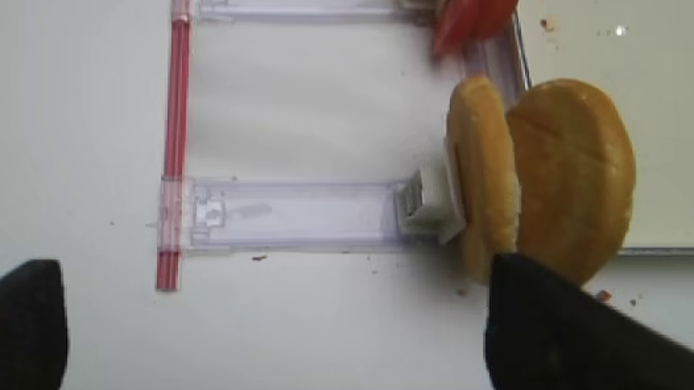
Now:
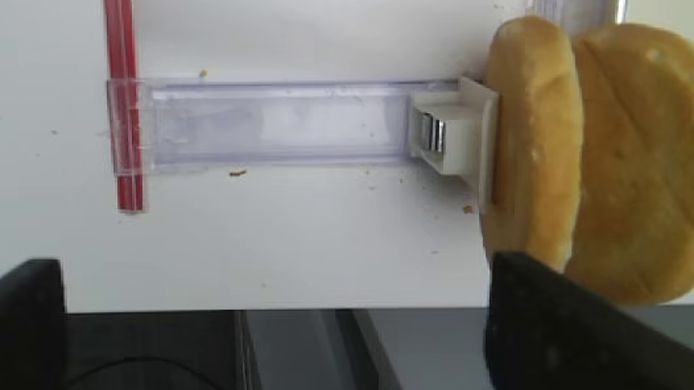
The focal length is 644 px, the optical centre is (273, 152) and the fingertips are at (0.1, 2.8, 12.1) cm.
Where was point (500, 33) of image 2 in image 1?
[450, 98]
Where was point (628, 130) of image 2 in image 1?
[546, 138]
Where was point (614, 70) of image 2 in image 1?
[528, 112]
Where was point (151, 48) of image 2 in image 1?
[197, 160]
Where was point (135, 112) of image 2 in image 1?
[179, 199]
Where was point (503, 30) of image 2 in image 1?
[451, 94]
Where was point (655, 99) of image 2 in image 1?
[557, 107]
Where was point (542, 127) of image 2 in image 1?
[481, 119]
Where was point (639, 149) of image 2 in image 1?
[556, 143]
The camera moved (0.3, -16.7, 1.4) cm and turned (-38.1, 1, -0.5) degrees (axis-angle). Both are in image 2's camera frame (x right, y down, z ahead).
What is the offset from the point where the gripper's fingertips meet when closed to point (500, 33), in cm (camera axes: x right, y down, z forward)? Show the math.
Same point in image 1: (450, 98)
Lens distortion: small
Without the rotation = (450, 98) rotated by (38.1, -1, 0.5) degrees = (501, -442)
Parallax in y = -442 - 33 = -475 px
Pixels from centre = -442 - 152 = -594 px
Depth = (focal length * move down - pixels from centre * move ahead) / parallax = (644 * (-16.7) - (-594) * 1.4) / (-475) = (-10754.8 - (-831.6)) / (-475) = -9923.2 / (-475) = 20.9 cm
Right of the camera = (x - centre x) * depth / focal length = (500 - 273) * 20.9 / 644 = 7.4 cm
Down from the camera = (y - centre y) * depth / focal length = (33 - 152) * 20.9 / 644 = -3.9 cm
From the fingertips = (right, down, depth) - fingertips = (7.4, -3.9, 20.9) - (0.1, 2.8, 12.1) = (7.3, -6.7, 8.8) cm
Between the fingers? no
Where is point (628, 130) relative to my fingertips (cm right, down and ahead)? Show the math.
Same point in image 1: (546, 138)
Lens distortion: small
Without the rotation = (546, 138) rotated by (38.1, -1, 0.5) degrees = (611, -370)
Parallax in y = -370 - 130 = -500 px
Pixels from centre = -370 - 152 = -522 px
Depth = (focal length * move down - pixels from centre * move ahead) / parallax = (644 * (-16.7) - (-522) * 1.4) / (-500) = (-10754.8 - (-730.8)) / (-500) = -10024 / (-500) = 20.0 cm
Right of the camera = (x - centre x) * depth / focal length = (628 - 273) * 20.0 / 644 = 11.0 cm
Down from the camera = (y - centre y) * depth / focal length = (130 - 152) * 20.0 / 644 = -0.7 cm
From the fingertips = (right, down, depth) - fingertips = (11.0, -0.7, 20.0) - (0.1, 2.8, 12.1) = (10.9, -3.5, 7.9) cm
Between the fingers? no
